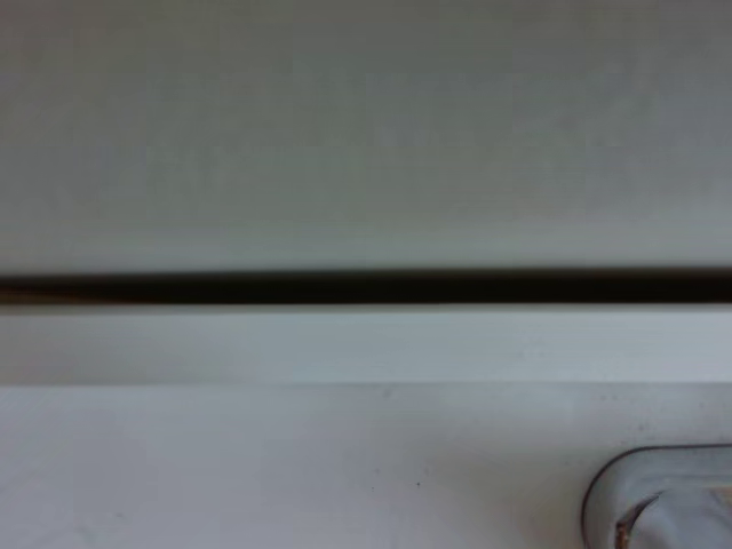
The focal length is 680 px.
### Tell me how far into the scene point 74,230 sits, measured from the camera. (Unit: millimetres)
186

### Is point 466,498 at a shallower depth than point 652,197? Reply YES or NO.
NO

### Camera distance of point 66,156, in millimetres?
185

### depth of point 360,159
(Unit: millimetres)
185

### Estimate, in the real 3D scene, the distance from point 360,159 to point 66,156. (Unit: millimetres)
78

### From this vantage point, how far off is point 483,189, in millimetres?
186

### Guess how far point 523,188 is from the lens. (Unit: millimetres)
187

